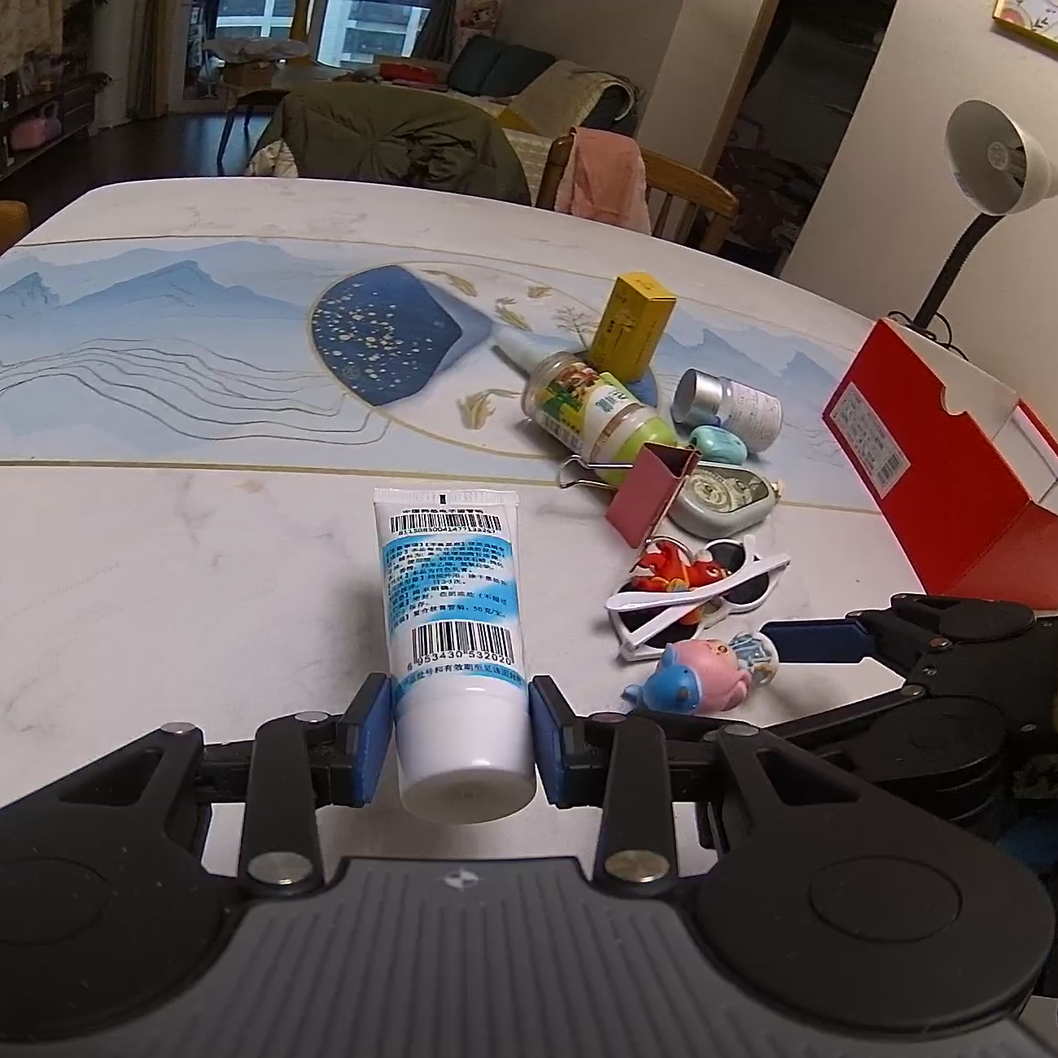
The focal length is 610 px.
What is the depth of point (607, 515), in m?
0.312
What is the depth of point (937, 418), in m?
0.335
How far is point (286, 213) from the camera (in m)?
0.507
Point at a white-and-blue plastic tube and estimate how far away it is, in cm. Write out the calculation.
Position in the image: (450, 603)
Edges: (388, 659), (522, 649)
Size in pixels = √((522 − 388)² + (659 − 649)²) = 134 px
Physical size ≈ 3.4 cm
Depth = focal length × physical size ÷ size in pixels = 610 × 3.4 ÷ 134 = 15.5 cm
